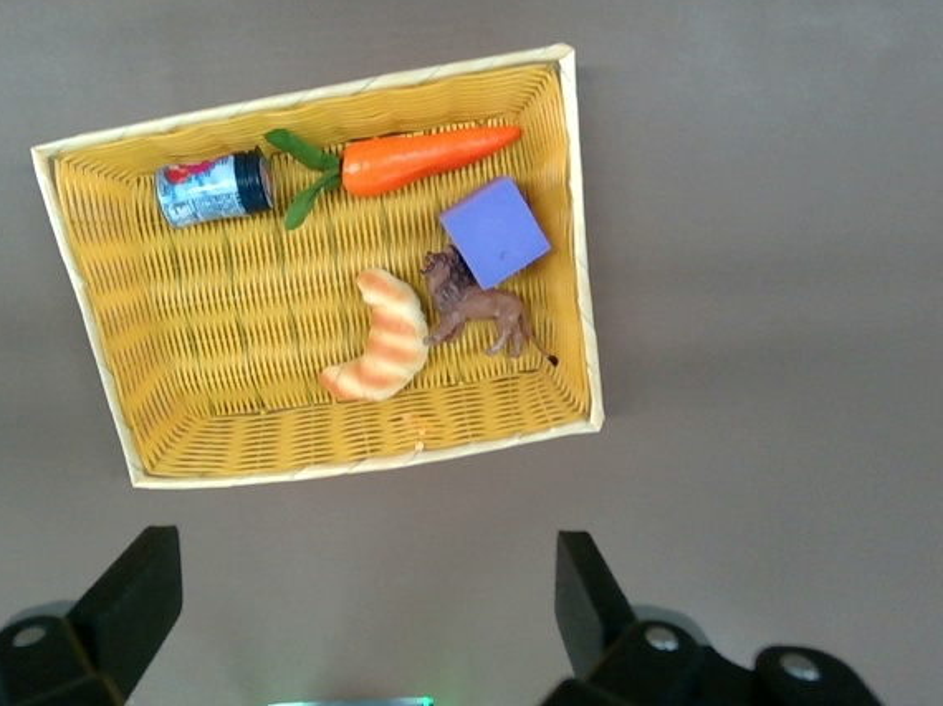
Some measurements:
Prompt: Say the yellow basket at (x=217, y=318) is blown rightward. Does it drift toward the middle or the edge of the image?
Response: The middle.

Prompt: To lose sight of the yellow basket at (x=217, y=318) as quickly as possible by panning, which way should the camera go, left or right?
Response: Right.

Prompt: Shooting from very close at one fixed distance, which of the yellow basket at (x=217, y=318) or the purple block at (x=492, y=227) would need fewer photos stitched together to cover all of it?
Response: The purple block.

